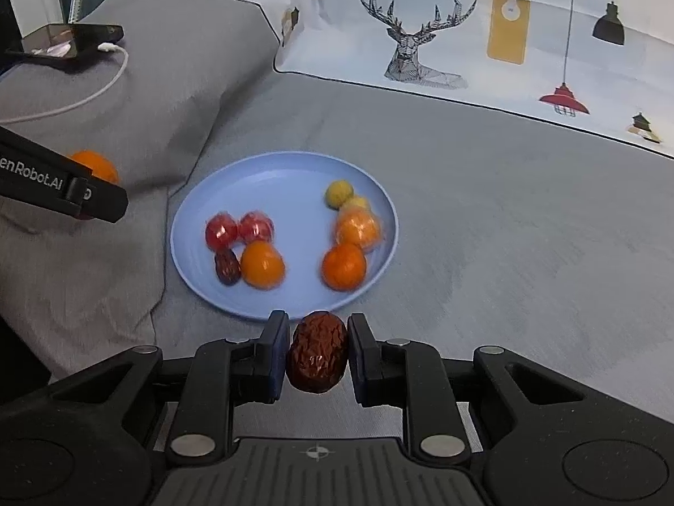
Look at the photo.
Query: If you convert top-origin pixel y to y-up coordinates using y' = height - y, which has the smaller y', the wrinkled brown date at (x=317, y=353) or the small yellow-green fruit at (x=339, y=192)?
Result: the wrinkled brown date
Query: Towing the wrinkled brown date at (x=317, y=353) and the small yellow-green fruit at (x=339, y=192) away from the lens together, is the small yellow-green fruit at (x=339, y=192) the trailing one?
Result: no
